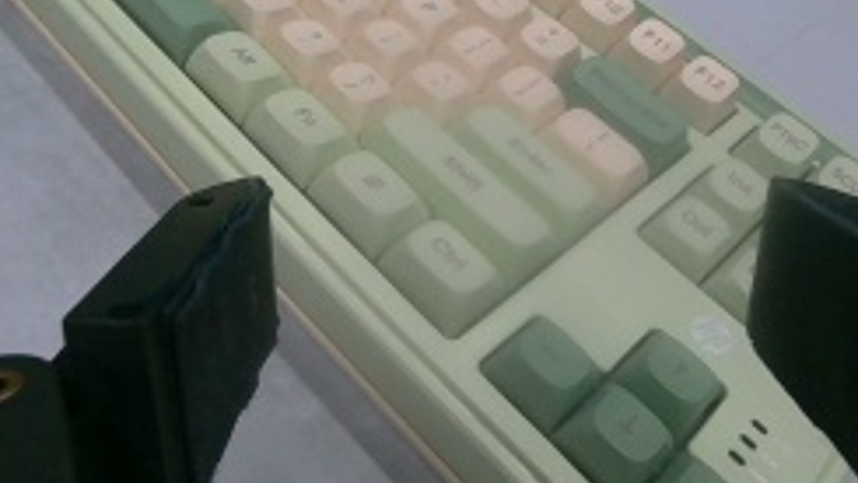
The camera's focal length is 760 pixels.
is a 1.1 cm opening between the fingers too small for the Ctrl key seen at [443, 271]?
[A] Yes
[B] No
A
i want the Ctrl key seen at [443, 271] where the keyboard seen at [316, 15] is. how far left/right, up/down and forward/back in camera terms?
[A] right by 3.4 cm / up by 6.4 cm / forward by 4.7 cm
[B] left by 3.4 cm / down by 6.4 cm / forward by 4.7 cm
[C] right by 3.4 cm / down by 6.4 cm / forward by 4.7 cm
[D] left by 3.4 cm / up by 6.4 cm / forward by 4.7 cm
D
